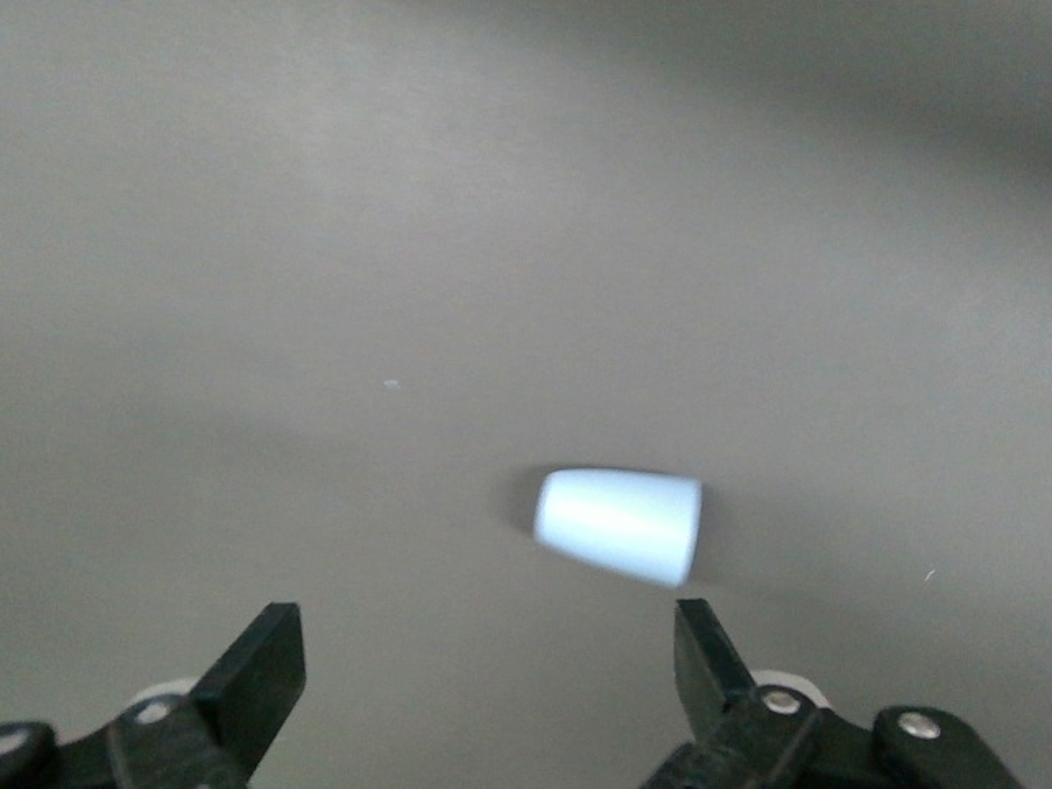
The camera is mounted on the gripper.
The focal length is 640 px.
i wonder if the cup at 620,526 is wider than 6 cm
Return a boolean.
true
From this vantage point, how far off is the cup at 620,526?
About 44.7 cm.
